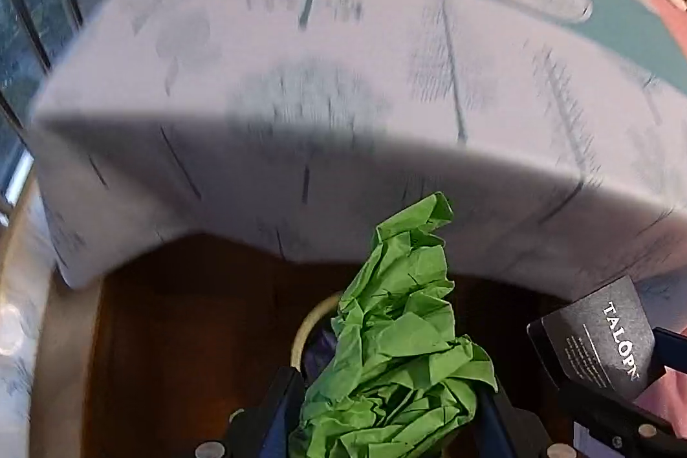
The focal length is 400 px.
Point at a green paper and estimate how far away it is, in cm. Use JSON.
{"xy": [394, 394], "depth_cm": 10.6}
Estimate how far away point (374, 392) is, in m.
0.106
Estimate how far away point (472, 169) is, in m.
0.231
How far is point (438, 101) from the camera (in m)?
0.225
